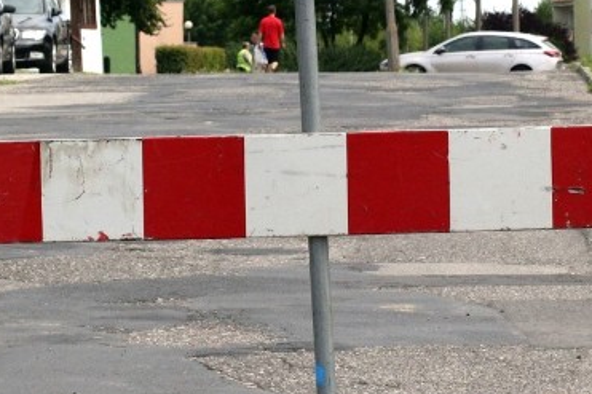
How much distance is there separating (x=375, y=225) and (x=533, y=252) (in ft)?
24.0

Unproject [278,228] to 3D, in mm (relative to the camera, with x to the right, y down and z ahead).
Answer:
(-39, 70, 5240)

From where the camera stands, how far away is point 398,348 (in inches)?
353

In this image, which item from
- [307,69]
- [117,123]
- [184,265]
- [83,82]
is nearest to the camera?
[307,69]

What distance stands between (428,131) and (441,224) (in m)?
0.21

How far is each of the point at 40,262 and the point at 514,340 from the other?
357 centimetres

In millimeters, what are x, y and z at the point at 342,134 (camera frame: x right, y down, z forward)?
(104, -140, 5314)

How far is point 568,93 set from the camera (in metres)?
26.4

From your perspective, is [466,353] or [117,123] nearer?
[466,353]

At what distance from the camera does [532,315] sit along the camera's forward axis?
998 centimetres

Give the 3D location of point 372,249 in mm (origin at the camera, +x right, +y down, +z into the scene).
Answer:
(414, 284, 12799)

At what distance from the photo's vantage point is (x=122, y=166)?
209 inches

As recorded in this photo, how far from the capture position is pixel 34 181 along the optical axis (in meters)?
5.30

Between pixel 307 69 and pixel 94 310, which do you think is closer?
pixel 307 69

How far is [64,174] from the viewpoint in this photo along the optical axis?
531 cm

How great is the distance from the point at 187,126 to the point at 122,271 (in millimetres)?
9771

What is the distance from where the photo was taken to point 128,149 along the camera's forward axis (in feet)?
17.4

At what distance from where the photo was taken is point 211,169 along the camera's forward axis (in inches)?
208

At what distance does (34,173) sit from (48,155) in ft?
0.17

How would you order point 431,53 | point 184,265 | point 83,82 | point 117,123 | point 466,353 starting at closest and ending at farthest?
1. point 466,353
2. point 184,265
3. point 117,123
4. point 83,82
5. point 431,53

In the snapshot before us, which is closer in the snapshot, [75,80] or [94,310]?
[94,310]

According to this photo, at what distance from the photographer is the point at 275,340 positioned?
9211 mm

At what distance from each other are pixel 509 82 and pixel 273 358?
21011 millimetres
